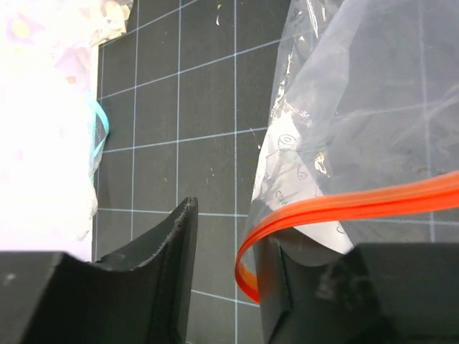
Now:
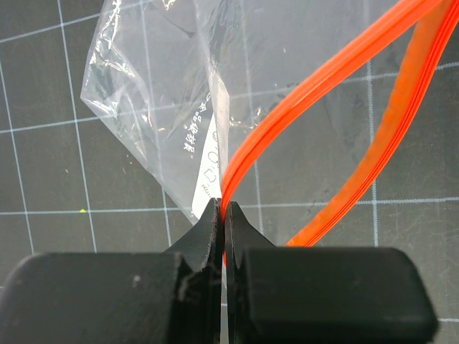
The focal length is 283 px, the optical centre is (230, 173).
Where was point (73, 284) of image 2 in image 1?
on the gripper
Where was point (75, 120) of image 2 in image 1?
[177, 141]
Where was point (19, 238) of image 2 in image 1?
[123, 230]
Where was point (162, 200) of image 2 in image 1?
[234, 208]
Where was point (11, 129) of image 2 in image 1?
[133, 146]
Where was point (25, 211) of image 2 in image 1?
[131, 209]
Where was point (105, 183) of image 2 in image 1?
[191, 190]
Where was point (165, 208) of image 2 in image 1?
[235, 214]
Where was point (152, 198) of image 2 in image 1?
[226, 205]
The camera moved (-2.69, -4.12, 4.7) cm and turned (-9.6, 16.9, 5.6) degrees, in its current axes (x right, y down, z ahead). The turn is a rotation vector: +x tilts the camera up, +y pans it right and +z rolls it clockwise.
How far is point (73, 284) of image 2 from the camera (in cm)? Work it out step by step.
Match in image 1: it moves with the camera, so can't triangulate
Depth ≈ 3.2 cm
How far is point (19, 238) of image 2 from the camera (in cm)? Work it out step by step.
Match in image 1: (123, 230)
Lens distortion: small
With the camera's turn undone = (123, 230) rotated by (9.6, -16.9, -5.6) degrees = (22, 203)
Parallax in y = 203 - 238 = -35 px
Pixels from centre = 203 - 173 = 30 px
Depth = (focal length * move down - pixels from centre * move ahead) / parallax = (283 * (-4.12) - 30 * 4.7) / (-35) = (-1165.96 - 141) / (-35) = -1306.96 / (-35) = 37.3 cm
